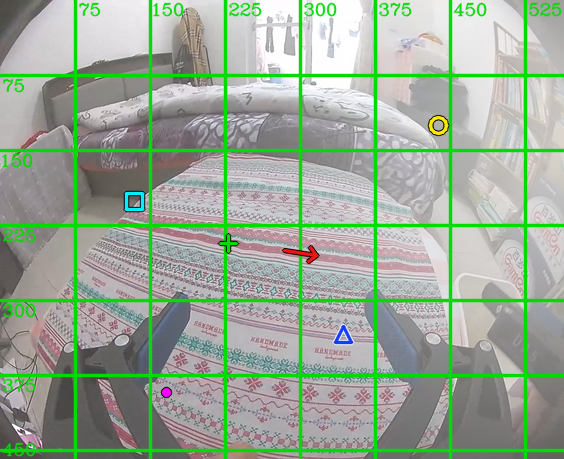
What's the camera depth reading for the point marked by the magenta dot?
15.9 cm
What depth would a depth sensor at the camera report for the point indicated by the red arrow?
30.7 cm
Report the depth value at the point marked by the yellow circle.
100.4 cm
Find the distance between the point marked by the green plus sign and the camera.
32.0 cm
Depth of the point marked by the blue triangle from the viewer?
21.8 cm
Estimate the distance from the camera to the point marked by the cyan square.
89.4 cm
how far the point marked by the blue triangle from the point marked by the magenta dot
20.6 cm
